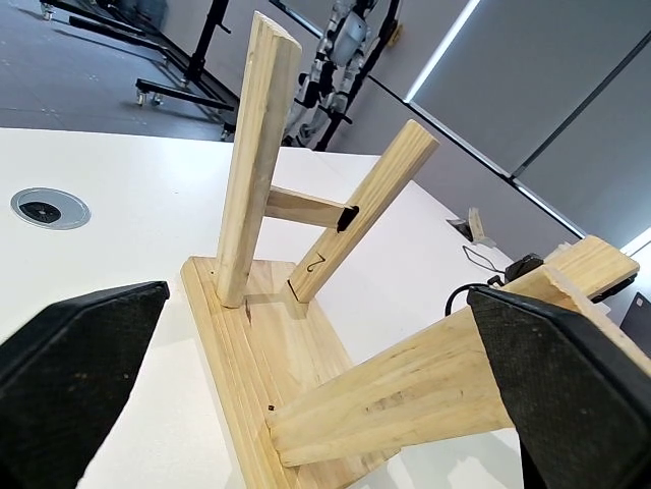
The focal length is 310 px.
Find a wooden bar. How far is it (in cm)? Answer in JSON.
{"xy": [275, 53], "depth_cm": 16.4}
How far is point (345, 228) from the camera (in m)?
0.316
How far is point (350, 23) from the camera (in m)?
1.738
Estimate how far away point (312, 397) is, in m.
0.189
